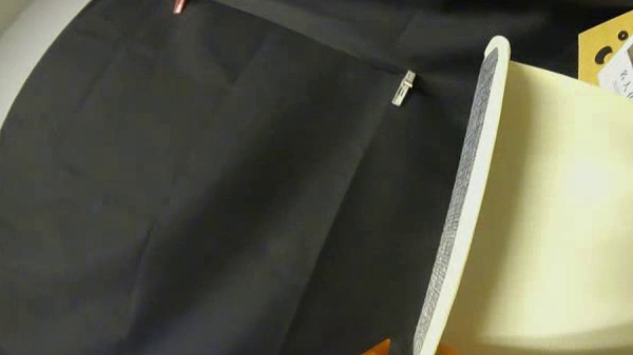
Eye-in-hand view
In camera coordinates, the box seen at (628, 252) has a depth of 12.7 cm.
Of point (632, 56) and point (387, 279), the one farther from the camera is point (387, 279).
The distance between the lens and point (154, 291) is 69.8 cm.
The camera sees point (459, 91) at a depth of 79.9 cm.
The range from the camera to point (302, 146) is 78.7 cm.
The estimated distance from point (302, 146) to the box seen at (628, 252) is 70.1 cm.
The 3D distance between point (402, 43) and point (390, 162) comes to 34.4 cm.
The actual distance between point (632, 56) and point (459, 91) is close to 49.5 cm.
